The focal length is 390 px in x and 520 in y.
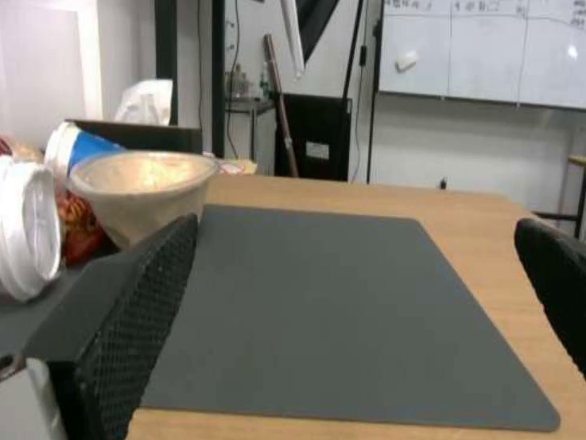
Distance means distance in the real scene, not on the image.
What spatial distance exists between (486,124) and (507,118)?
0.524 feet

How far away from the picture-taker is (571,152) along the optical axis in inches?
108.69

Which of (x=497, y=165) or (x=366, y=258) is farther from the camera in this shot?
(x=497, y=165)

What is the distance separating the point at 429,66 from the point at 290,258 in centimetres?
231.7

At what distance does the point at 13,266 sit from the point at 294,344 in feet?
0.710

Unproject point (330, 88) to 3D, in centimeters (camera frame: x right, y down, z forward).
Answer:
(27.3, -70.4, 275.9)

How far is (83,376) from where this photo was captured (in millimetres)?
68

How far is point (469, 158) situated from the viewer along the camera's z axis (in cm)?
289.5

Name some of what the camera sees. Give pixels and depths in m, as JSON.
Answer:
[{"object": "bare mat", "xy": [335, 321], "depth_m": 0.330}]

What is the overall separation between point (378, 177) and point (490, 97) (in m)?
0.918

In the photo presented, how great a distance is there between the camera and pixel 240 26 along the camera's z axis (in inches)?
106.64

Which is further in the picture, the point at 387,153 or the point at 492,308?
the point at 387,153

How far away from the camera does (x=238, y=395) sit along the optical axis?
250mm

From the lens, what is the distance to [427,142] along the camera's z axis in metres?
2.913

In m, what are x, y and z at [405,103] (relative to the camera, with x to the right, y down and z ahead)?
(0.853, -0.662, 2.870)

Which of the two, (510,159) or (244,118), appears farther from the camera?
(510,159)

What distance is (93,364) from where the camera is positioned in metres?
0.069

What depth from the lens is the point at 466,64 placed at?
241.1 centimetres
